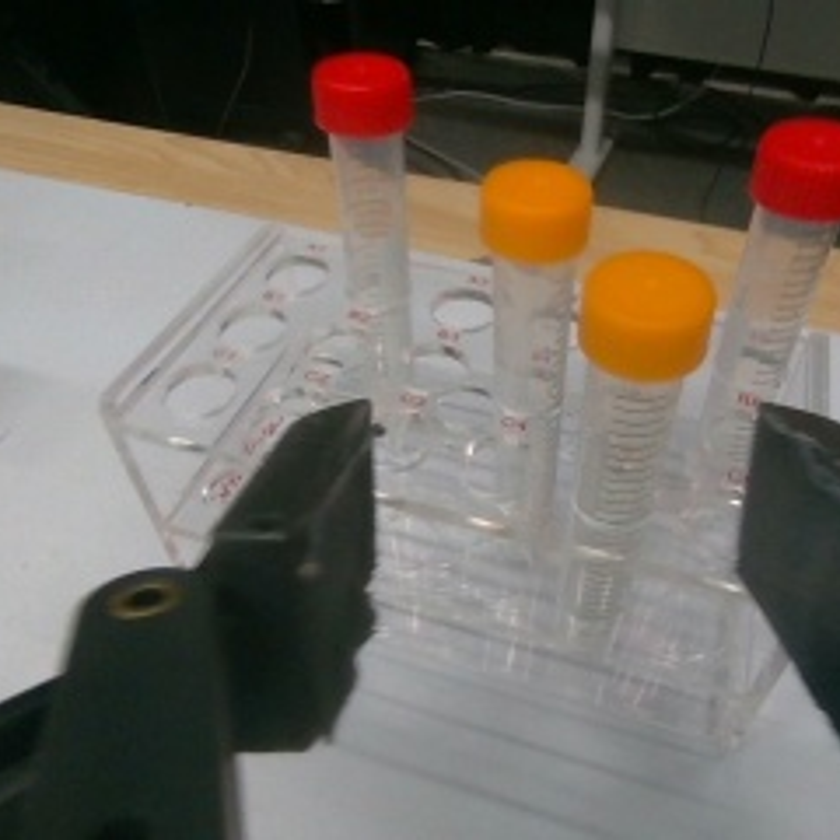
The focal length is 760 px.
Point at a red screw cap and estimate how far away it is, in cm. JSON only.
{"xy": [358, 78], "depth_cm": 16.0}
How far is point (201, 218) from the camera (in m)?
0.35
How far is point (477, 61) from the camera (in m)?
2.05
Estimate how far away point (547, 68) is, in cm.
203.0
